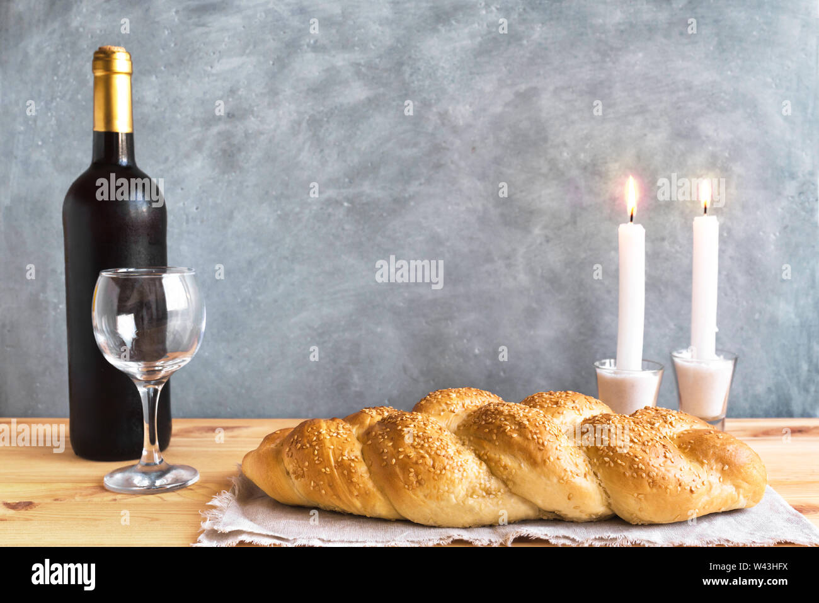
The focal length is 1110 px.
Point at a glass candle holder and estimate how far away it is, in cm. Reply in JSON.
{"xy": [704, 384], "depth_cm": 84.9}
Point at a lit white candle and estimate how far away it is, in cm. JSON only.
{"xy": [631, 288], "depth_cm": 84.0}
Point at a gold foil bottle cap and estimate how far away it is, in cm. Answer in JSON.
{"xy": [112, 89], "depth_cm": 78.5}
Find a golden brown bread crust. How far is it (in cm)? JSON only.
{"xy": [508, 461], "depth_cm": 69.6}
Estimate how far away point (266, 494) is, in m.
0.751
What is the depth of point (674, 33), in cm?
93.5
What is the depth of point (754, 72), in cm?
93.8
